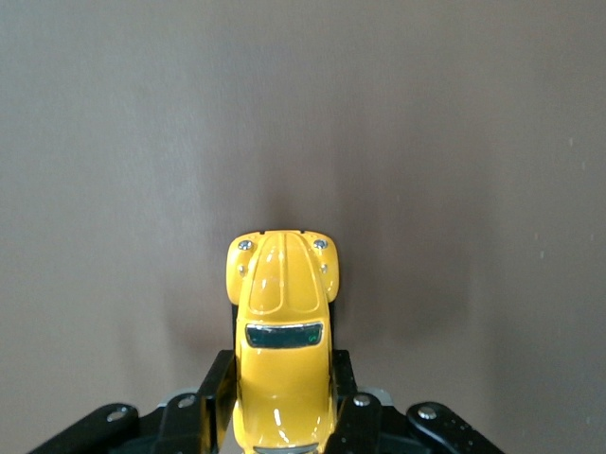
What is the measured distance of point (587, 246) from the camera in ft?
0.587

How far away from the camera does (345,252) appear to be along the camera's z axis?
0.562 feet

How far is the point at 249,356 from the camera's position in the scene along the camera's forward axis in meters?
0.137

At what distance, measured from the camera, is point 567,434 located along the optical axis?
189 millimetres

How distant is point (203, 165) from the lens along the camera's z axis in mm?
163

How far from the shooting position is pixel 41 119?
0.156 metres

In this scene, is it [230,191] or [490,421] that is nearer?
[230,191]

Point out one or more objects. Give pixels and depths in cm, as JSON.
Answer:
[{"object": "car", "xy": [283, 312], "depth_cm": 14.0}]

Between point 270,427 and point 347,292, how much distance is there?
0.066 m

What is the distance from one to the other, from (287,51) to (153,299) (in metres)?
0.126

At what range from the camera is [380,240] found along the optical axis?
0.172 metres

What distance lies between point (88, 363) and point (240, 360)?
81 mm

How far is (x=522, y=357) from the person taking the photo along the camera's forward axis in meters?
0.183

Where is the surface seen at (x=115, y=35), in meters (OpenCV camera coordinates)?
(-0.081, -0.083, 0.155)

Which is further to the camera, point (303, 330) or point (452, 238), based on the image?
point (452, 238)

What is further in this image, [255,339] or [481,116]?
[481,116]

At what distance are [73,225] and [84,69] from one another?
68 mm

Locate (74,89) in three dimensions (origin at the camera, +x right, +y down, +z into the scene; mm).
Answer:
(-99, -61, 156)
